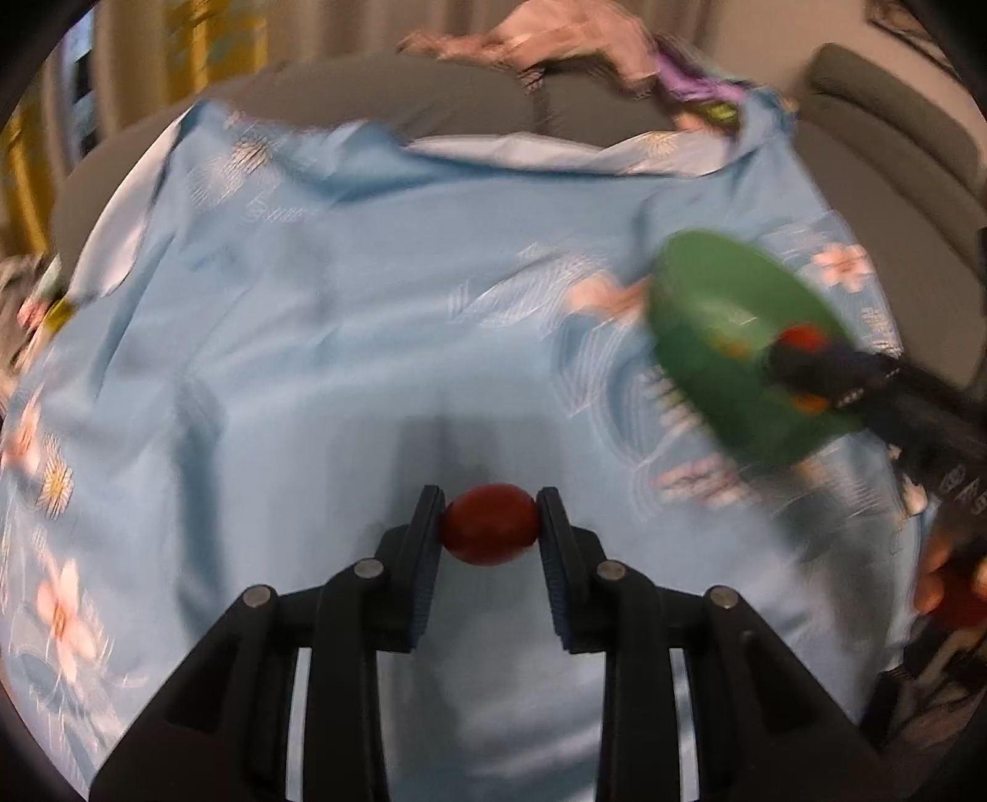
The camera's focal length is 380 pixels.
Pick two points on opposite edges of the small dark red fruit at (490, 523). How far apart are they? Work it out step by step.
Physical span ≈ 2.4 cm
Edge pixels: (490, 484), (490, 566)
Apparent span = 566 - 484 = 82 px
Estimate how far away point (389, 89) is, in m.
0.34
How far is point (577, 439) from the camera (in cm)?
21.5
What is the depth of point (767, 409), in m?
0.17
